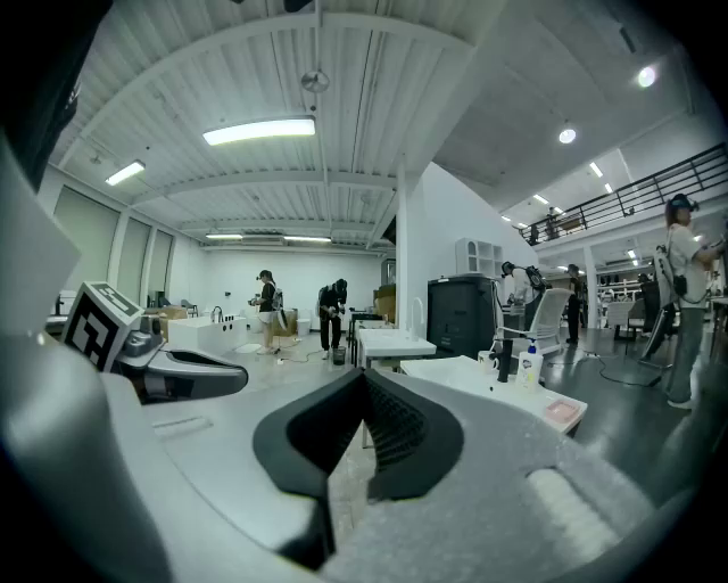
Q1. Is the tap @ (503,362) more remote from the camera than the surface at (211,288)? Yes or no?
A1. no

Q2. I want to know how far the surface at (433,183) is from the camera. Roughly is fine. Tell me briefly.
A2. Close to 2.8 m.

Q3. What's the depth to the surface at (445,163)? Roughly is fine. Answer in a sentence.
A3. The camera is 4.7 m from the surface at (445,163).

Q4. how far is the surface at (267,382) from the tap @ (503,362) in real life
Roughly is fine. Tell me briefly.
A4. Just about 2.4 m.

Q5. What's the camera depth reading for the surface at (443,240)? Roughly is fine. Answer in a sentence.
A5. The camera is 2.7 m from the surface at (443,240).

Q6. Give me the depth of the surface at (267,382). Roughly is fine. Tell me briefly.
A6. Around 1.8 m.

